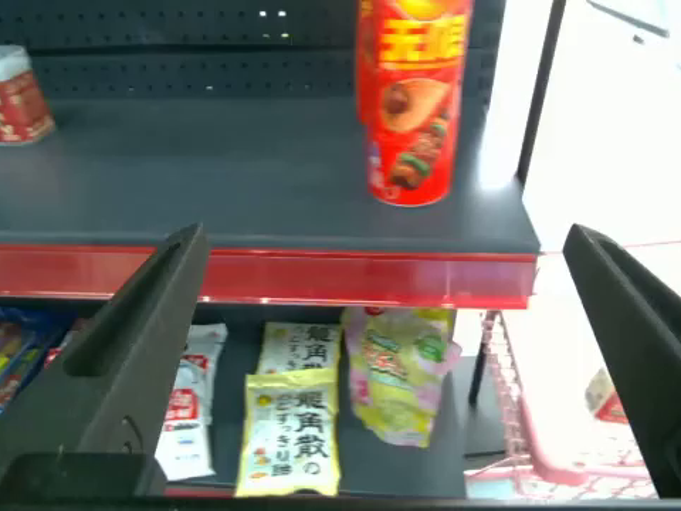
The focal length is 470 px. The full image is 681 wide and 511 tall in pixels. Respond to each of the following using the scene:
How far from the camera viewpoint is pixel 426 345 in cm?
55.8

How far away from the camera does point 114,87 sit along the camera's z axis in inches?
22.82

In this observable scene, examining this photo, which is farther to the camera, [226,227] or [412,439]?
[412,439]

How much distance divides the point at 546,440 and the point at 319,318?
425 millimetres

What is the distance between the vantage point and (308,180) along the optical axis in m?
0.398

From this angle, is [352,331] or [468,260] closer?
[468,260]

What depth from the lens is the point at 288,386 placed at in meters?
0.693

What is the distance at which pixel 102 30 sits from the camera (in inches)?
21.67

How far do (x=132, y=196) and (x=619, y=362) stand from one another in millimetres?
379

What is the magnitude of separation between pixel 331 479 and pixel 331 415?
9.2 centimetres

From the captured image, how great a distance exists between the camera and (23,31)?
558 mm

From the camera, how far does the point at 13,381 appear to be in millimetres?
727

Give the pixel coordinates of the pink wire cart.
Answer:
[519, 398]

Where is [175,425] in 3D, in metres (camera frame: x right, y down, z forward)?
(-0.222, 0.228, 0.620)

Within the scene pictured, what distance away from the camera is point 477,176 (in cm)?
38.9

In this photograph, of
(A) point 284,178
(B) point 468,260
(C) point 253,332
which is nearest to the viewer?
(B) point 468,260

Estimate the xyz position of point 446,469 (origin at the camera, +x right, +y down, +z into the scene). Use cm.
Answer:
(14.3, 29.0, 61.9)

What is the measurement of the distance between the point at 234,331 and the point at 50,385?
2.471ft
